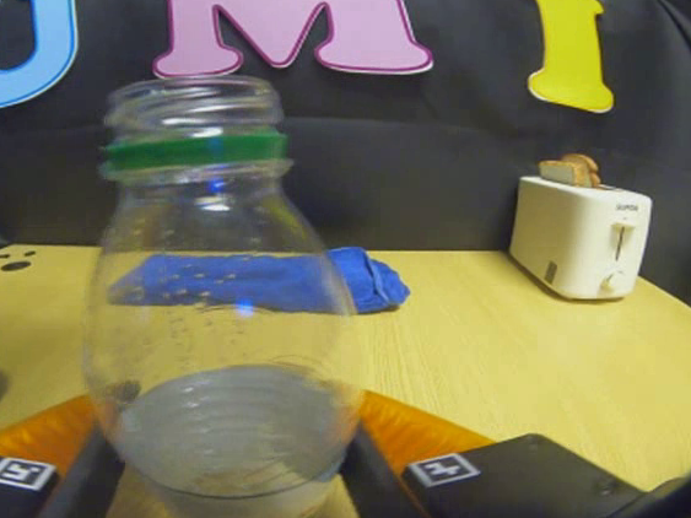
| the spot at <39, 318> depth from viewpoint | 29 cm |
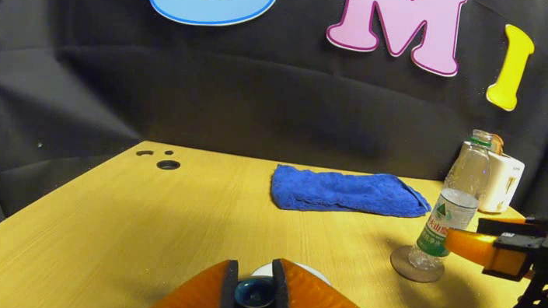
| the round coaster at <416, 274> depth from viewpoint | 27 cm |
